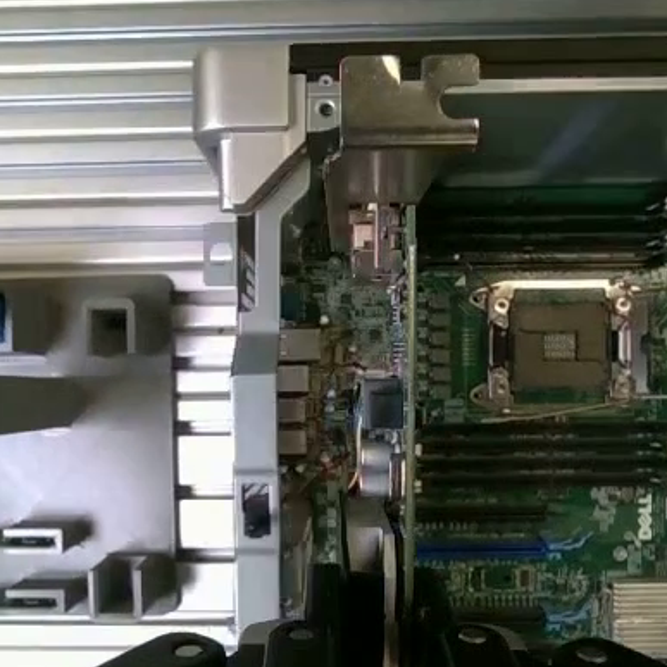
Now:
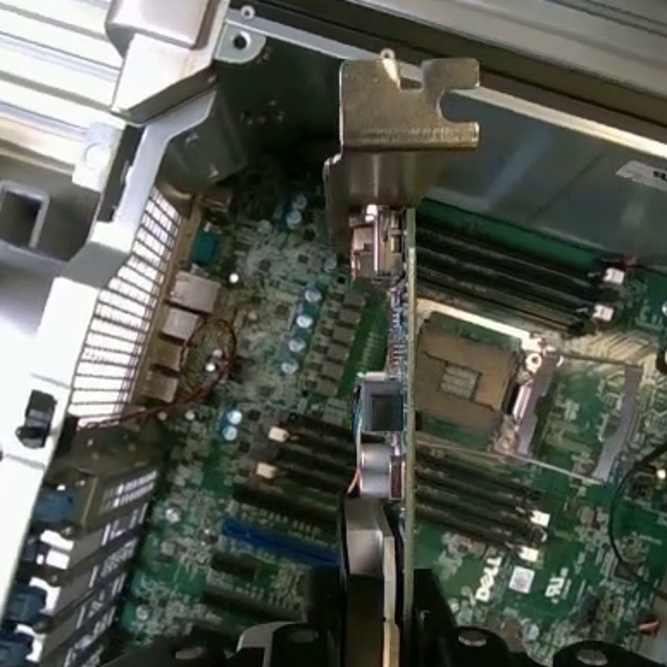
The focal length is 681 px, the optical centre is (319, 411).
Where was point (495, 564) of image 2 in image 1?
[647, 502]
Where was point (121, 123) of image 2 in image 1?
[232, 216]
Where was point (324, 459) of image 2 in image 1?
[458, 458]
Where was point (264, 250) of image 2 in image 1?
[341, 285]
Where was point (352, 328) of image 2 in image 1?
[445, 329]
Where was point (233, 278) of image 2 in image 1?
[323, 320]
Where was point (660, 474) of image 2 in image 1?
out of view
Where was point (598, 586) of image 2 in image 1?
out of view
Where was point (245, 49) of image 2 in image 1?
[333, 114]
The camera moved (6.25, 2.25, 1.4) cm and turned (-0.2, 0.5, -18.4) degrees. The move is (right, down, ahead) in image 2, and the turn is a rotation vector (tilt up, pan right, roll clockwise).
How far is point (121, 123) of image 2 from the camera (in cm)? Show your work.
Match in image 1: (232, 216)
Lens distortion: small
With the camera's turn undone = (232, 216) rotated by (0.2, -0.5, 18.4) degrees = (292, 195)
Disparity in x = 292 − 121 = 171 px
Pixels from centre = 292 − 319 = -27 px
Depth = (focal length × move right − pixels from centre × move ahead) / disparity = (681 × 6.25 − (-27) × 1.4) / 171 = (4256.25 − (-37.8)) / 171 = 4294.05 / 171 = 25.1 cm
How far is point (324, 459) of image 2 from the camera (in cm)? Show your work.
Match in image 1: (458, 458)
Lens distortion: small
With the camera's turn undone = (458, 458) rotated by (0.2, -0.5, 18.4) degrees = (430, 496)
Disparity in x = 430 − 324 = 106 px
Pixels from centre = 430 − 319 = 111 px
Depth = (focal length × move right − pixels from centre × move ahead) / disparity = (681 × 6.25 − 111 × 1.4) / 106 = (4256.25 − 155.4) / 106 = 4100.85 / 106 = 38.7 cm
